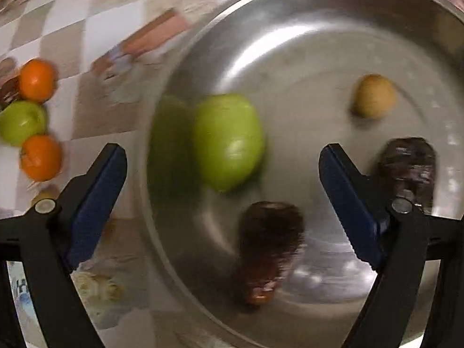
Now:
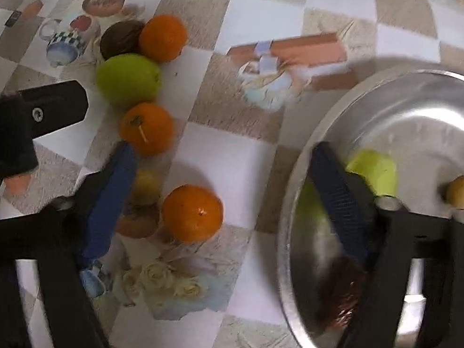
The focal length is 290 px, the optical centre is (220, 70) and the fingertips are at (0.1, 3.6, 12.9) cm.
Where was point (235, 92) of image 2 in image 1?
[101, 99]
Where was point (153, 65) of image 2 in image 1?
[34, 105]
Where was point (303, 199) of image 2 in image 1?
[170, 174]
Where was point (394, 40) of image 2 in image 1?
out of view
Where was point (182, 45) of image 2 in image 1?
[55, 80]
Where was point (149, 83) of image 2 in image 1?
[30, 119]
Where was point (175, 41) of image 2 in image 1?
[42, 78]
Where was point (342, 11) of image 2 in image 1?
out of view
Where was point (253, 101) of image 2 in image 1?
[116, 100]
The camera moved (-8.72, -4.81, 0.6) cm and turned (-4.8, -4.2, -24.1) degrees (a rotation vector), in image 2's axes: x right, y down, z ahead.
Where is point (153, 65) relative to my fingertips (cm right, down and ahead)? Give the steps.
Same point in image 1: (34, 105)
Lens distortion: too large to triangulate
Depth by eye ≈ 20.2 cm
Right of the camera = (x - centre x) · depth / focal length = (153 - 220) · 20.2 / 290 = -4.7 cm
Down from the camera = (y - centre y) · depth / focal length = (65 - 70) · 20.2 / 290 = -0.3 cm
Offset = (right, down, depth) - fingertips = (-4.7, -0.3, 20.2) - (0.1, 3.6, 12.9) = (-4.8, -3.9, 7.3) cm
Between the fingers? no
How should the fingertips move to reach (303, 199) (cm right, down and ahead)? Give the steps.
Same point in image 1: (170, 174)
Lens distortion: too large to triangulate
Depth by eye ≈ 14.9 cm
Right of the camera ≈ 4.7 cm
Down from the camera ≈ 7.3 cm
Offset = (right, down, depth) - fingertips = (4.7, 7.3, 14.9) - (0.1, 3.6, 12.9) = (4.6, 3.7, 2.0) cm
Between the fingers? no
